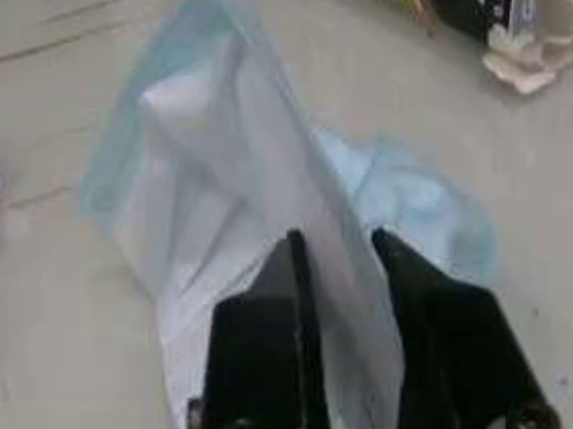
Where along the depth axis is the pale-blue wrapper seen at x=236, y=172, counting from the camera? 16.1 cm
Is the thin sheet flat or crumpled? It is crumpled and creased.
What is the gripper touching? A thin white and pale-blue sheet
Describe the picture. Two black gripper fingers are at a crumpled white and pale-blue sheet on a light surface, with part of a dark object and a torn-looking pale piece in the top right corner.
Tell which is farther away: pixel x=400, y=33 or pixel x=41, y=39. pixel x=41, y=39
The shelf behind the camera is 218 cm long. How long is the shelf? 218 cm
